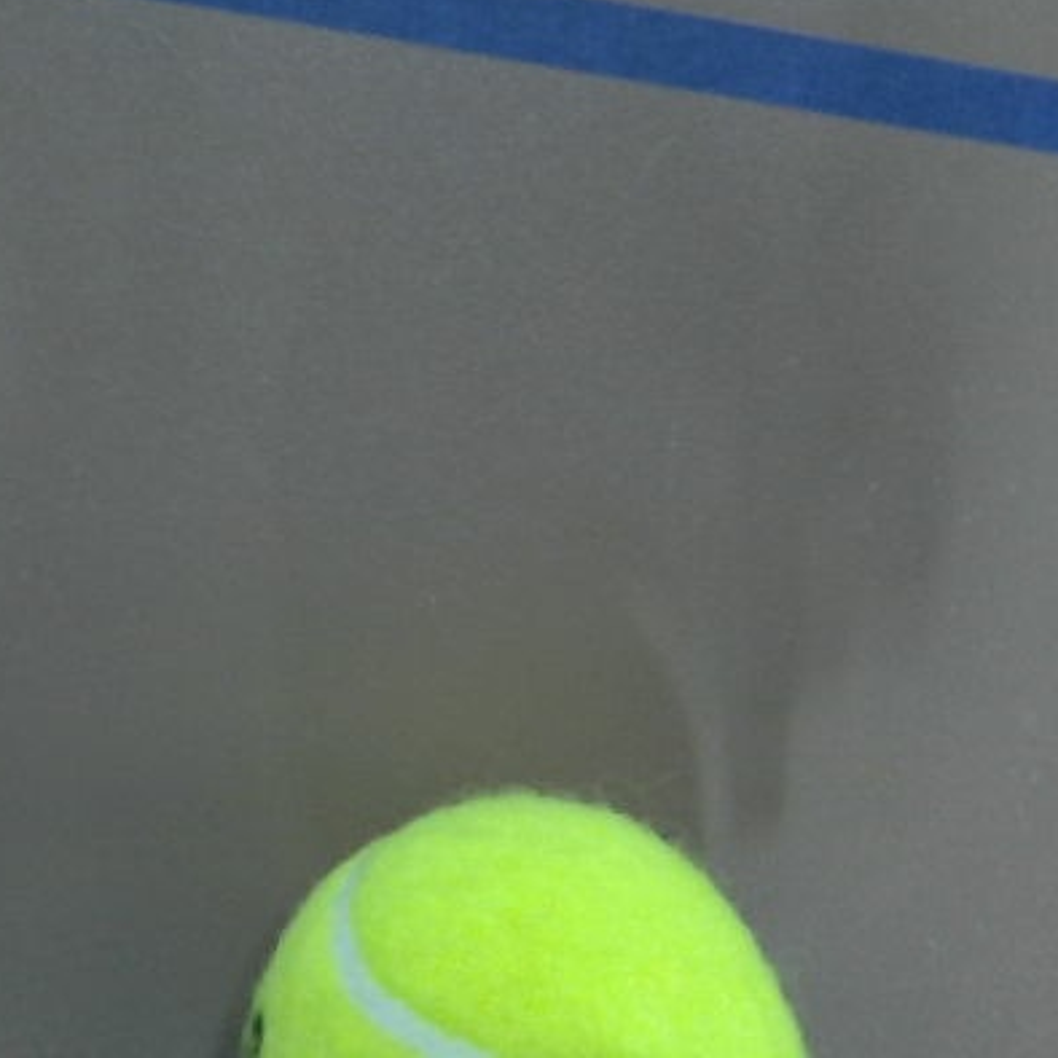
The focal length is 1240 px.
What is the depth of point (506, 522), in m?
0.18
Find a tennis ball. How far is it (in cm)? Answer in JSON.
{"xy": [514, 925], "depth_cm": 13.5}
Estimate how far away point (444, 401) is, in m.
0.18
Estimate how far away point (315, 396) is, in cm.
17.4
